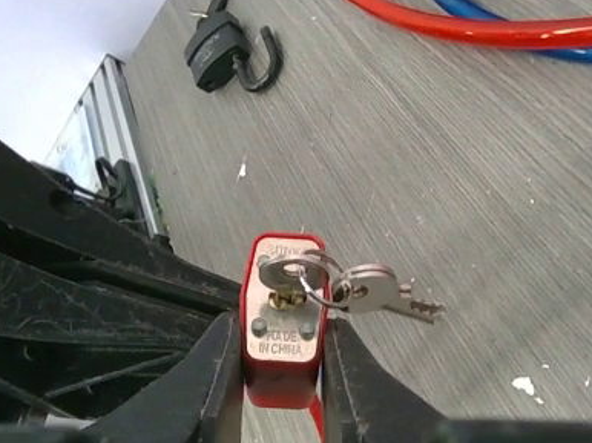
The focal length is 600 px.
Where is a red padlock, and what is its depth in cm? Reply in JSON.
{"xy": [281, 336], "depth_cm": 13.2}
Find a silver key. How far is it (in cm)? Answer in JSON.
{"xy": [370, 287], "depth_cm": 14.5}
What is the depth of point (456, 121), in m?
0.330
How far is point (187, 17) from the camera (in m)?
0.622
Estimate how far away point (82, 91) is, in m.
0.788
